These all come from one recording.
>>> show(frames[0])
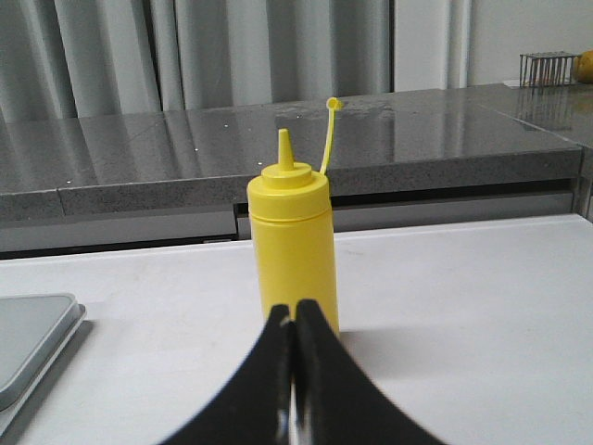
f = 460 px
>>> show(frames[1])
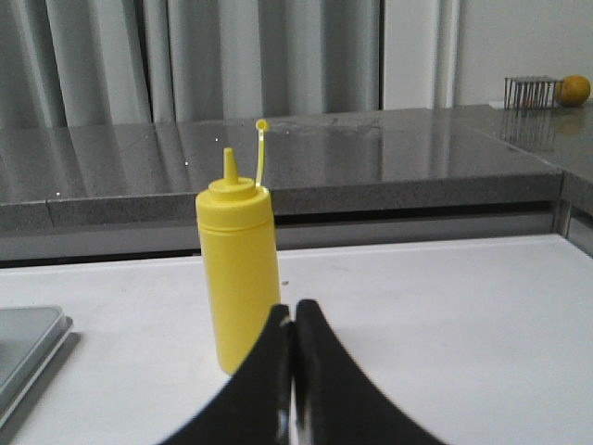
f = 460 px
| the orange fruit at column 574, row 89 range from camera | 102.5 centimeters. |
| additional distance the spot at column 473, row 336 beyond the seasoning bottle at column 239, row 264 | 7.8 centimeters. |
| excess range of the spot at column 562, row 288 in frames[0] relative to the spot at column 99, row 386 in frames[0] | 7.5 centimeters. |
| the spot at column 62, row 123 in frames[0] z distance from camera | 110.1 centimeters. |
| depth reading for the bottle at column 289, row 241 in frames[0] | 32.1 centimeters. |
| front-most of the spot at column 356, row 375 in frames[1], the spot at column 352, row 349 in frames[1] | The spot at column 356, row 375 in frames[1]. |
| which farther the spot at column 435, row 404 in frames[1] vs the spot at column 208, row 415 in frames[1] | The spot at column 435, row 404 in frames[1]. |
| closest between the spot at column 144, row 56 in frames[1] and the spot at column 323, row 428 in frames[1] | The spot at column 323, row 428 in frames[1]. |
